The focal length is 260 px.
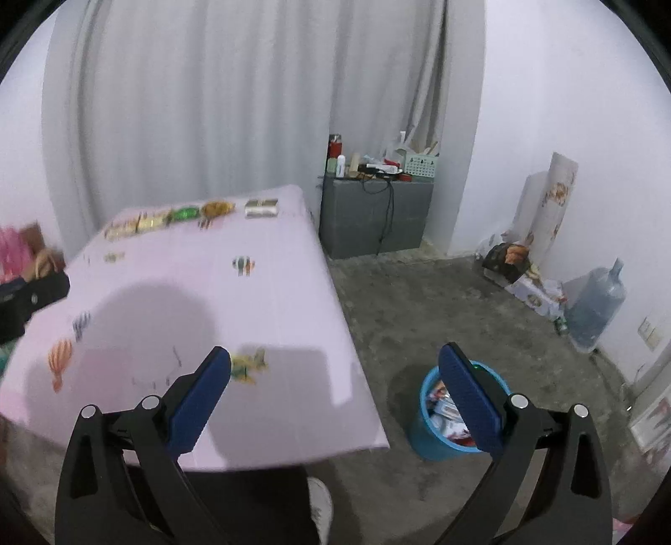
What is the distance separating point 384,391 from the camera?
0.737 metres

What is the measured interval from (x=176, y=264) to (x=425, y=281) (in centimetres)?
109.0

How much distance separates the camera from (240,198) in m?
0.690

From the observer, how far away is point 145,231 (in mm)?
507

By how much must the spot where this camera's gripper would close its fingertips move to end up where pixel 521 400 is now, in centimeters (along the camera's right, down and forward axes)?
(5.9, 0.3, -7.0)

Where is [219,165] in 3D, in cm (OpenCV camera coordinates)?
(-52.9, -52.8, 105.5)

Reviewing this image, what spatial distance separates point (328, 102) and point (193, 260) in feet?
3.225

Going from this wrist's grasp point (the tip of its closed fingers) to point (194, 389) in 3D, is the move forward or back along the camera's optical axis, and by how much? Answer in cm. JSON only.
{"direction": "back", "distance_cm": 5.6}

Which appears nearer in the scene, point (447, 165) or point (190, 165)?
point (190, 165)

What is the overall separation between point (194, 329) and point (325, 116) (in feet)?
3.601

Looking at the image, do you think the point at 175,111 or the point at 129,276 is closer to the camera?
the point at 129,276

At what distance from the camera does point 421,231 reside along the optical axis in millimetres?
1403

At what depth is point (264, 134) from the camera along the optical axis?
1007mm

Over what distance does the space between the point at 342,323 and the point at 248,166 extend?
102.7cm

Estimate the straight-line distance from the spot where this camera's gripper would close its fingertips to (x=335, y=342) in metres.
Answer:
0.170

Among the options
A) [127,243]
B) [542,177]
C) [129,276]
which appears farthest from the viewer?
[542,177]

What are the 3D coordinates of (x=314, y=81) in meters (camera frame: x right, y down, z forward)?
(-0.077, -0.874, 0.914)

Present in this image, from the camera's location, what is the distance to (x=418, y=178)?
48.54 inches

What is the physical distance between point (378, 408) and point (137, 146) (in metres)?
1.474

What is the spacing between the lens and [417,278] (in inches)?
48.27

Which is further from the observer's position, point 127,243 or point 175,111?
point 175,111

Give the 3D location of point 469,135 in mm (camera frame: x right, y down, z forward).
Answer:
(703, -727, 1038)

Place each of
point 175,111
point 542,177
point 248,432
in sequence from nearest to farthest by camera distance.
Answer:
point 248,432 < point 175,111 < point 542,177

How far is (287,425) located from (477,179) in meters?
1.424

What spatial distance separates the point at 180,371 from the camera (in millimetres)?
235

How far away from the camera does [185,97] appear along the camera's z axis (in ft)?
2.653

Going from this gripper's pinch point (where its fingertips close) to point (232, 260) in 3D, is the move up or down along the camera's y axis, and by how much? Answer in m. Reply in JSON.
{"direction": "up", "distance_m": 0.066}
